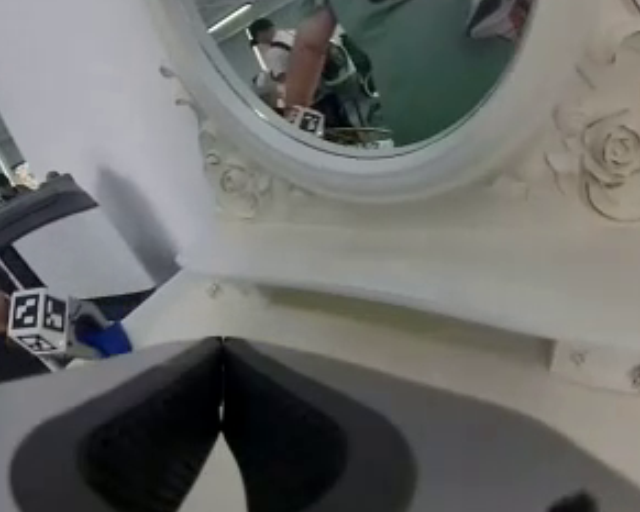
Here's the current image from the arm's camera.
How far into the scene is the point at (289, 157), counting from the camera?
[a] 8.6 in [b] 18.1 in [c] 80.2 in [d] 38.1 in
b
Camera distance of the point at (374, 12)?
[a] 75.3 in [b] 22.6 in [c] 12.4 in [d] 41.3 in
c
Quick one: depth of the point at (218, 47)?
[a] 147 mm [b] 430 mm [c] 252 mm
b
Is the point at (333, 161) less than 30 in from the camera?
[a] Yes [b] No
a
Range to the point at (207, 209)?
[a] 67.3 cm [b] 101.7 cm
a
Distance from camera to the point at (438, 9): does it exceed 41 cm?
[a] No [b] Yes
a
